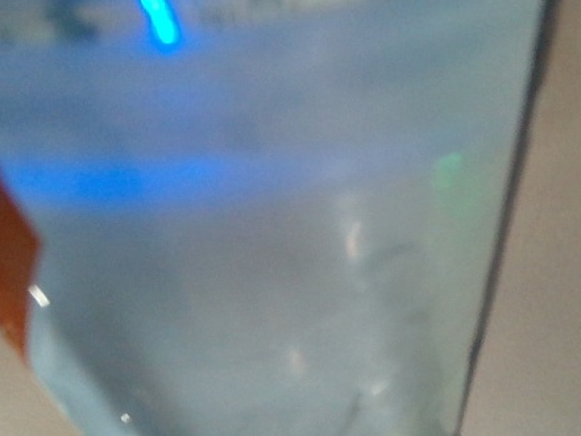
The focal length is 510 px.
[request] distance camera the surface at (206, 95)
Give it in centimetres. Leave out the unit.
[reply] 19.0
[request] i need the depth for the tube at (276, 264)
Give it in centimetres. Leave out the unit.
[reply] 19.9
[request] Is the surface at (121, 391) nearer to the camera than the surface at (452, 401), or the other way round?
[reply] surface at (121, 391)
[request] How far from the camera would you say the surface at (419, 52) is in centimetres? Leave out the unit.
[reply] 18.6
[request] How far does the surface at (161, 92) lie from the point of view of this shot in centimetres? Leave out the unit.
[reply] 19.2
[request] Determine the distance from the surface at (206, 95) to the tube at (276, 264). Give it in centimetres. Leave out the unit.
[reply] 6.7
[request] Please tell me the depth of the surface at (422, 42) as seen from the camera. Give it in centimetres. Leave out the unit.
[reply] 18.4
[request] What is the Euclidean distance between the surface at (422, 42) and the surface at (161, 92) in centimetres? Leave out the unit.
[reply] 9.5
